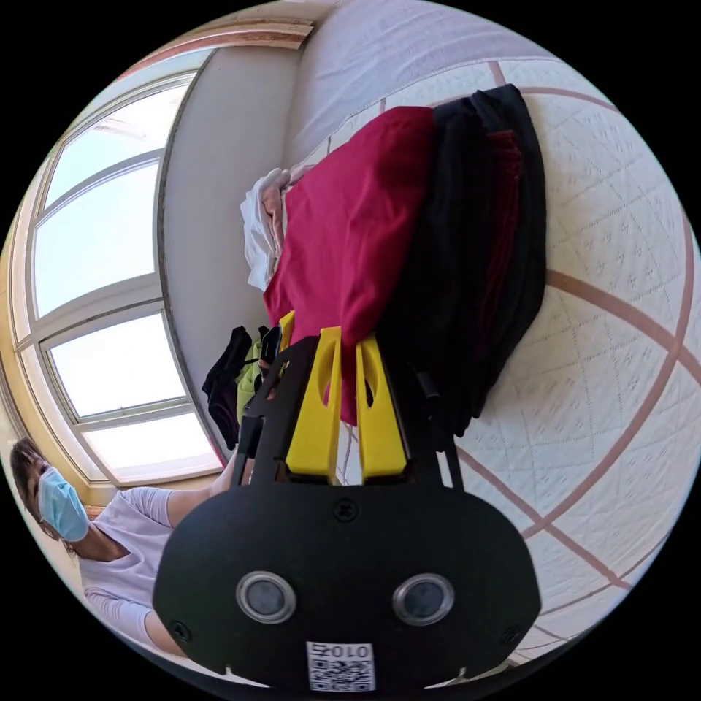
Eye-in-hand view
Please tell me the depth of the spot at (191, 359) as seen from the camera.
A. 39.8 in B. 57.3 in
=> A.
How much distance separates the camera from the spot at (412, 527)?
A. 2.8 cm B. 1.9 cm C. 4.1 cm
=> C.
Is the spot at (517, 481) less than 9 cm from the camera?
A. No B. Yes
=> A.
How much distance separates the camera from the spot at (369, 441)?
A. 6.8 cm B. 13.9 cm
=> A.
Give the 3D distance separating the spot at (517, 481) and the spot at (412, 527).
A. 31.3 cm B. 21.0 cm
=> B.
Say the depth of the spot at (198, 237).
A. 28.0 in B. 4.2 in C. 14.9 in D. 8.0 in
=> A.
